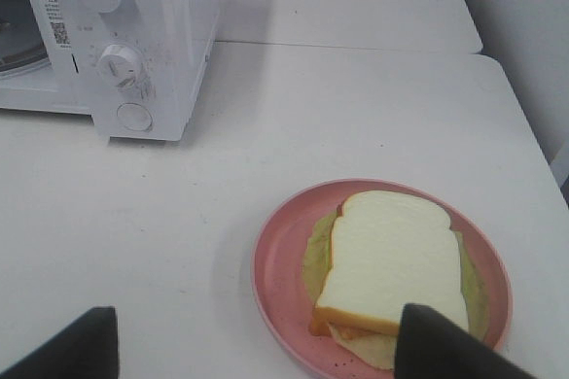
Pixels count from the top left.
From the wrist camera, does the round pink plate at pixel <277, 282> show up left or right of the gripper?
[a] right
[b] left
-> [a]
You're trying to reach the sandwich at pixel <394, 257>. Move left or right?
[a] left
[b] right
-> [b]
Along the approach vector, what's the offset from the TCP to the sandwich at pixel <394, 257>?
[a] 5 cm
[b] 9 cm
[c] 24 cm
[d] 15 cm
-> [c]
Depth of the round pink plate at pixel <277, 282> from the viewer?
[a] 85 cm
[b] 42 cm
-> [b]
